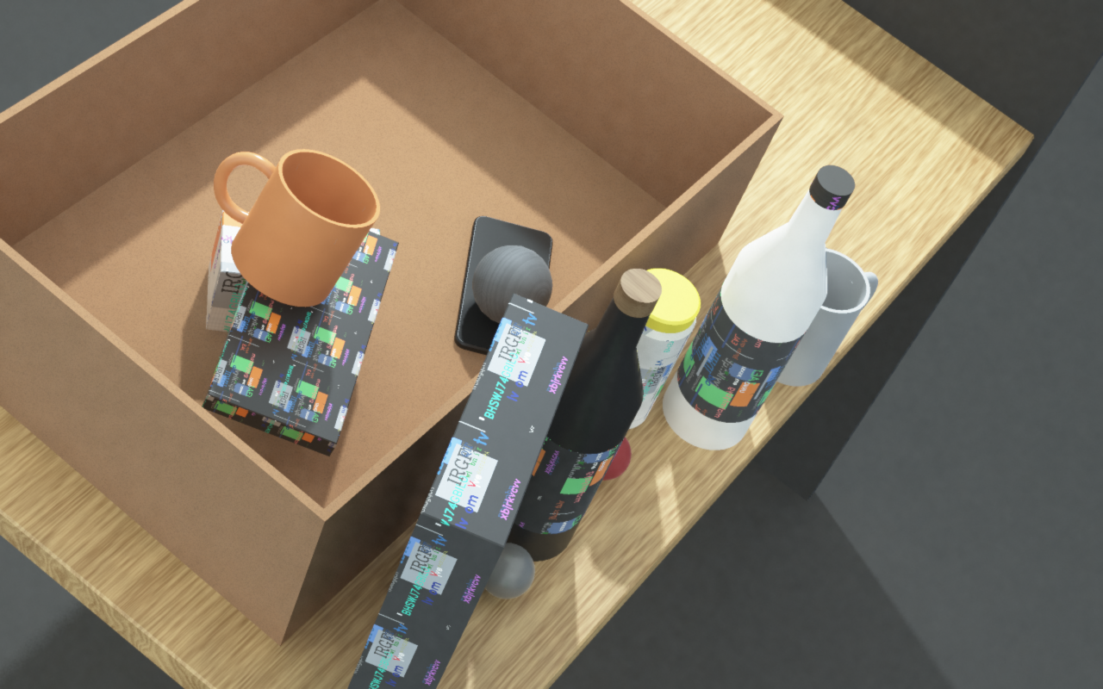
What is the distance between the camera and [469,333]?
5.980ft

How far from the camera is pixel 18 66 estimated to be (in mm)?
2768

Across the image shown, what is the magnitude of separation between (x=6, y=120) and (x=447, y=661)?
0.533 m

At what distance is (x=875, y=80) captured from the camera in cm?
217.9

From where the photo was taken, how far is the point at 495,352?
55.88 inches

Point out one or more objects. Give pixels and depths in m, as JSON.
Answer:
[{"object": "mug", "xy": [292, 233], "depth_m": 1.604}, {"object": "box", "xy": [472, 499], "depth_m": 1.343}]

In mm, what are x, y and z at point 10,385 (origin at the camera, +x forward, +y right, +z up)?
(1641, -405, -31)

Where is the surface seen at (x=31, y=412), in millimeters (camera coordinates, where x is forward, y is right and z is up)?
(1644, -390, -51)

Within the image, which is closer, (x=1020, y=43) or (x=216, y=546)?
(x=216, y=546)

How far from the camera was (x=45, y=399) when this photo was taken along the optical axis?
1620mm

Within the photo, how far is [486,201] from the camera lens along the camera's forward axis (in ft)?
6.334

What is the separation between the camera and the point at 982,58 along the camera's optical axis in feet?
7.150

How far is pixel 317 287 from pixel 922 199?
2.304 feet

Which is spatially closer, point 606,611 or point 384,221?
point 606,611

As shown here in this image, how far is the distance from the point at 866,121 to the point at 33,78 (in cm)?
115.1

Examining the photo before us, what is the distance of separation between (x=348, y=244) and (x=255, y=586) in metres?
0.260

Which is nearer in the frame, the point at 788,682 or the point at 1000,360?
the point at 788,682

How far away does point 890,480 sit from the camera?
274.8cm
